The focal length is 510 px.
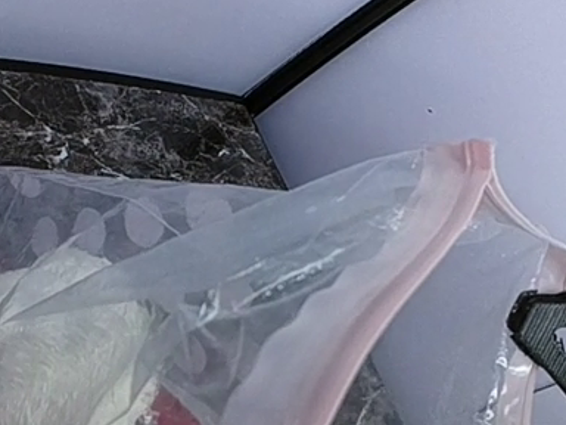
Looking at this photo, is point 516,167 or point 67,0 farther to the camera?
point 516,167

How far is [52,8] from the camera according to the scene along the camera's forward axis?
1.431 feet

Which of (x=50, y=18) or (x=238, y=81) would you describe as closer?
(x=50, y=18)

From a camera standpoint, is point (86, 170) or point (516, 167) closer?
point (86, 170)

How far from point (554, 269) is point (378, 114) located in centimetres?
59.5

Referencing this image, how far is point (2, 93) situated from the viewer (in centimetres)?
41.5

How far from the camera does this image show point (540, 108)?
2.040ft

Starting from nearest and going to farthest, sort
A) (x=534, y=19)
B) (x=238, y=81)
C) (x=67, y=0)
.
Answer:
(x=67, y=0) → (x=534, y=19) → (x=238, y=81)

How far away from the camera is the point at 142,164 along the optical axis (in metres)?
0.52

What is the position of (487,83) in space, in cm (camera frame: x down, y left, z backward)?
(-18.6, -28.4, -65.8)

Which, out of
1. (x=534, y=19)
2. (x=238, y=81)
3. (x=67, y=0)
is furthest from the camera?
(x=238, y=81)

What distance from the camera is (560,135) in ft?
2.00

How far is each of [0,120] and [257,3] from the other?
348mm

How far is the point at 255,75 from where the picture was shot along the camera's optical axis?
782 millimetres

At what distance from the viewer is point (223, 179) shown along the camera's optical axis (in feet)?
2.05

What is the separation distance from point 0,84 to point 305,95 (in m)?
0.49

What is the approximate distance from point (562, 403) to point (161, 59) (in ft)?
2.38

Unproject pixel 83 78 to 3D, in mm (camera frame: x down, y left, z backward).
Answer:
(-151, 218, -518)

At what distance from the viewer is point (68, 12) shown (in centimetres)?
45.5

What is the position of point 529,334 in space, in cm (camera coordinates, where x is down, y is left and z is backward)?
(4.2, -8.9, -16.2)

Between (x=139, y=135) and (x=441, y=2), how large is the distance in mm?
472

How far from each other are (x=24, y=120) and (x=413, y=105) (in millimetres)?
520

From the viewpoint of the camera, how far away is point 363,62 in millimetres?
750
